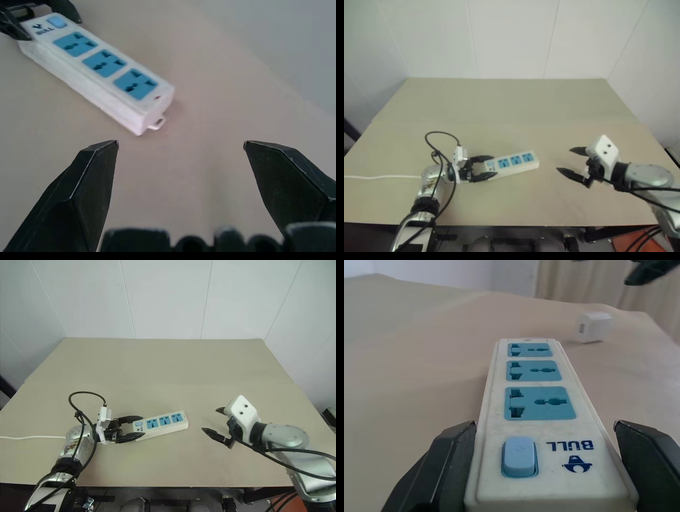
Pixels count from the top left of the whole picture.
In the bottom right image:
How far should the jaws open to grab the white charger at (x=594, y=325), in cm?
about 3.8 cm
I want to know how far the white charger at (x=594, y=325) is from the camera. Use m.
about 0.337 m
